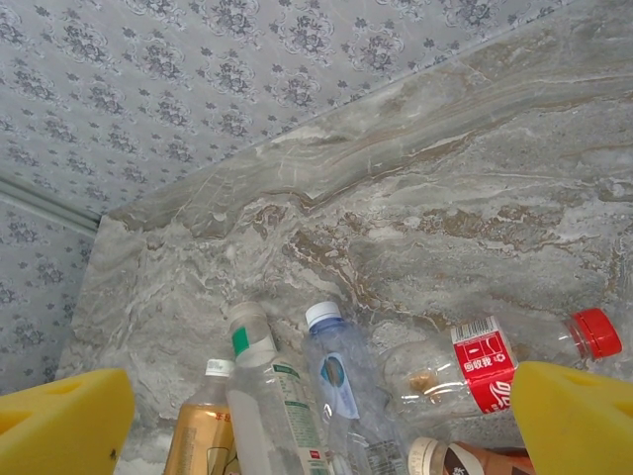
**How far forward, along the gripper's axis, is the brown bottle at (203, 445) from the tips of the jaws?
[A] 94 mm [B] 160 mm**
[B]

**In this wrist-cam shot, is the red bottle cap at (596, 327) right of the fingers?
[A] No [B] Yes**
[B]

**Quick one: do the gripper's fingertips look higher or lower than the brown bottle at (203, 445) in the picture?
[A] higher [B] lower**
[A]

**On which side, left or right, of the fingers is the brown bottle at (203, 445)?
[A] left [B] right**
[A]

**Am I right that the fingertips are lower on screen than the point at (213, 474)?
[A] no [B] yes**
[A]

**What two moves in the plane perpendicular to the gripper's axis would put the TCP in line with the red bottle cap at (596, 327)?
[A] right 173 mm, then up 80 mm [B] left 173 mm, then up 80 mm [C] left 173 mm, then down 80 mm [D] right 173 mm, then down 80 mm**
[D]

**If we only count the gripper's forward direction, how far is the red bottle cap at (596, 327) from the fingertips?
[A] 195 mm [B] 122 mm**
[B]

